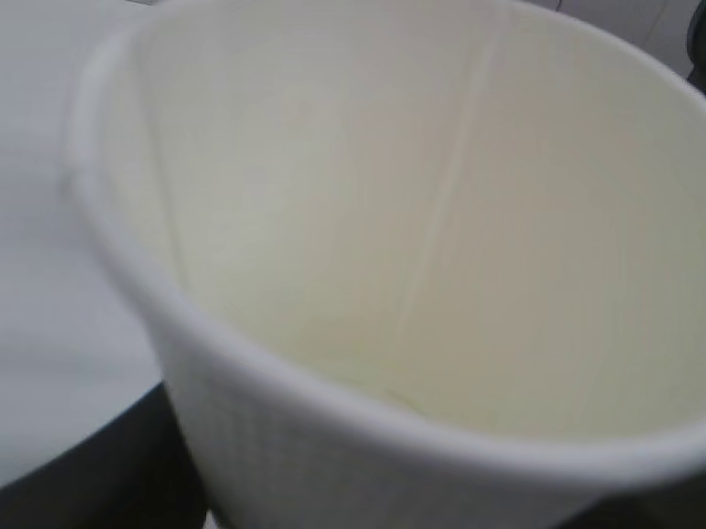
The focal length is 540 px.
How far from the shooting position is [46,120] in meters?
0.36

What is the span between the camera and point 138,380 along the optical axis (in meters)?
0.23

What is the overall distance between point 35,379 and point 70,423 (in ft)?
0.09

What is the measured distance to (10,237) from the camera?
278 millimetres

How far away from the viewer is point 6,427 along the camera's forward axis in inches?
8.17

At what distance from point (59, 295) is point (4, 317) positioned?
2.3cm

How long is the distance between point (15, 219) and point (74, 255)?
0.135 ft

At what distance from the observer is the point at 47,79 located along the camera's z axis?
394mm

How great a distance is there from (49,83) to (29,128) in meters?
0.06

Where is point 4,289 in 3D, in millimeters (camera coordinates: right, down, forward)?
(-161, 20, 254)

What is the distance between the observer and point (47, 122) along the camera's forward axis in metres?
0.36

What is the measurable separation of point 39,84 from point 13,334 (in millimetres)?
228

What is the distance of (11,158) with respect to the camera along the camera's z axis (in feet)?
1.06

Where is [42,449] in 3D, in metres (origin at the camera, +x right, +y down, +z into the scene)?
(-0.116, 0.076, 0.204)

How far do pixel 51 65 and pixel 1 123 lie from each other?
0.09 metres

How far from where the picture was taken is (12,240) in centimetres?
27.6

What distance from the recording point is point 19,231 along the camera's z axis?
0.28 metres

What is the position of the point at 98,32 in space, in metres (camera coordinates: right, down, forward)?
(-0.215, -0.182, 0.464)
